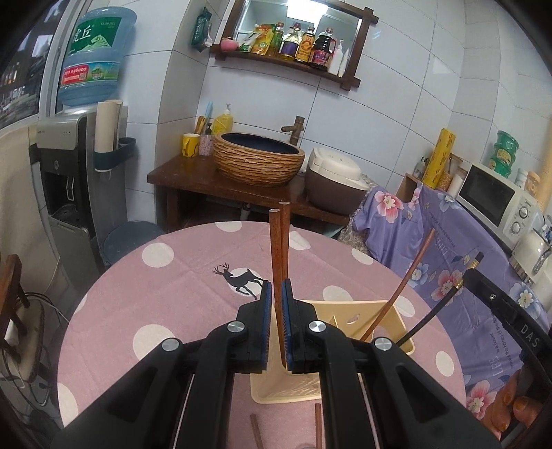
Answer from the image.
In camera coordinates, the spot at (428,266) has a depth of 79.1 cm.
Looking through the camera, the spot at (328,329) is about 7.4 cm away.
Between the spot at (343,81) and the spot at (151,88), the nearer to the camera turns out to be the spot at (151,88).
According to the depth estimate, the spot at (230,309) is 32.8 cm from the camera.
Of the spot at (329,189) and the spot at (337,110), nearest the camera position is the spot at (329,189).
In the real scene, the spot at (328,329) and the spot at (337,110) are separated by 115.1 cm, point to point.
